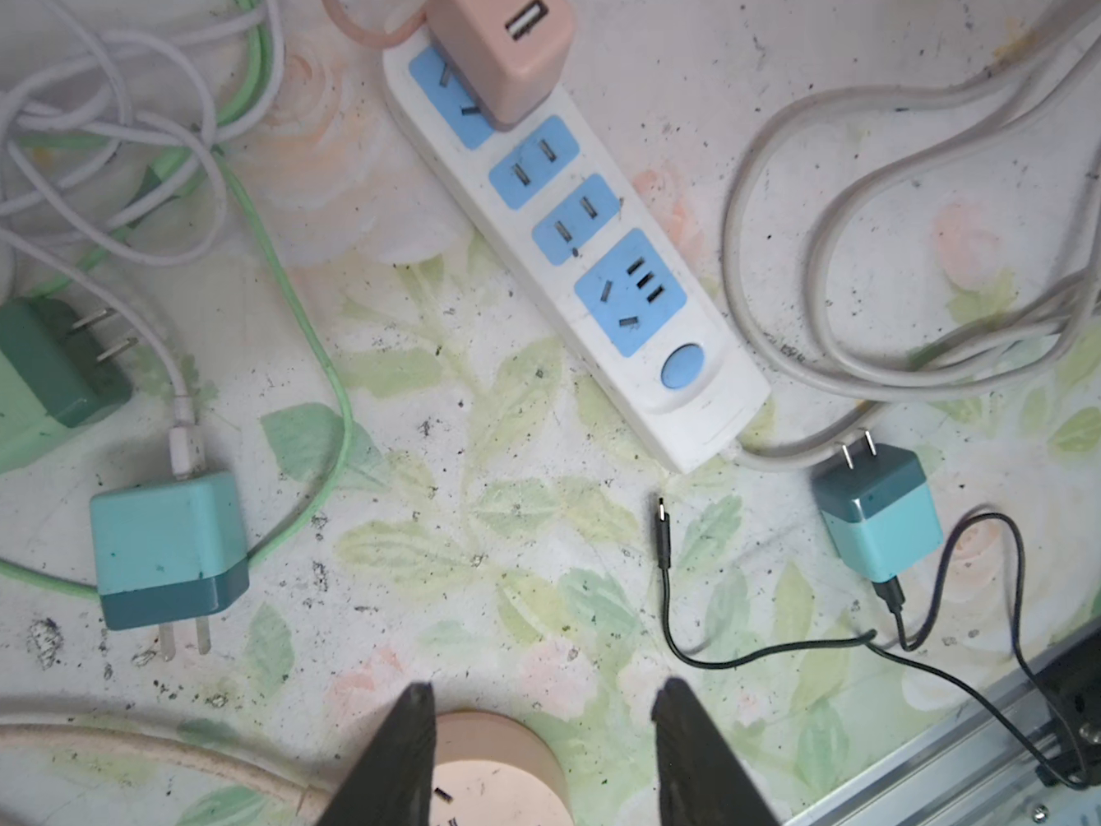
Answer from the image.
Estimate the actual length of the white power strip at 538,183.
18.0 cm
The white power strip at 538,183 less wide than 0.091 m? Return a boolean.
true
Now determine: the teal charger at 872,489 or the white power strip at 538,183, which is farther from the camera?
the teal charger
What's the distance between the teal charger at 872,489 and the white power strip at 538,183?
18.8 cm
